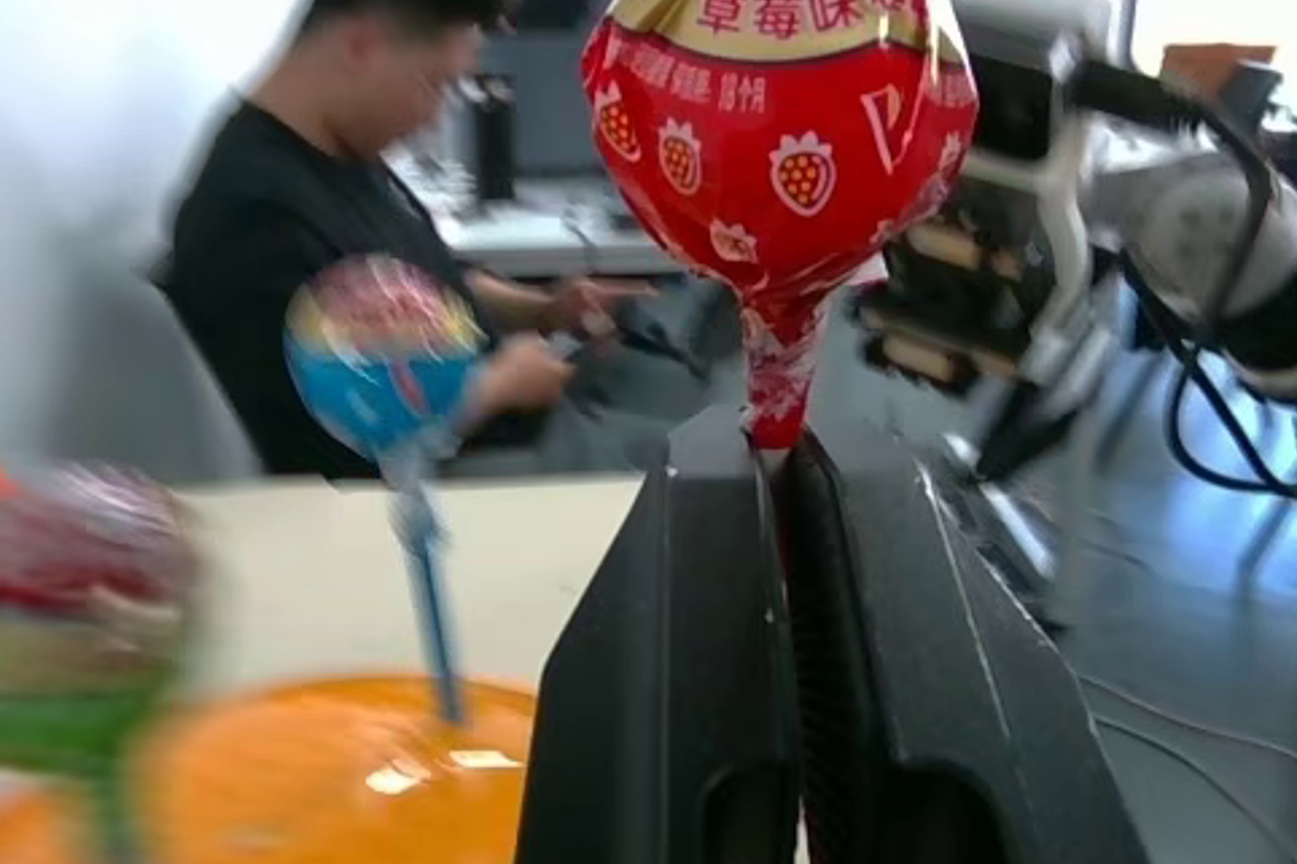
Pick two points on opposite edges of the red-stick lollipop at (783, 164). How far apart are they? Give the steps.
Real size ~ 3.0 cm
Endpoints: (651, 239), (968, 61)
Size in pixels = sqrt((968 - 651)**2 + (239 - 61)**2) = 364 px
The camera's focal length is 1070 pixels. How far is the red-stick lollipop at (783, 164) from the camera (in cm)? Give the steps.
Depth = focal length * real size / size in pixels = 1070 * 3.0 / 364 = 8.8 cm
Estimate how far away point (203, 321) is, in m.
0.926
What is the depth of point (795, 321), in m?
0.088
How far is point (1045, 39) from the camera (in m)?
0.274
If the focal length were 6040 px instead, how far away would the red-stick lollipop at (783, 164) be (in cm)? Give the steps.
Depth = focal length * real size / size in pixels = 6040 * 3.0 / 364 = 49.8 cm
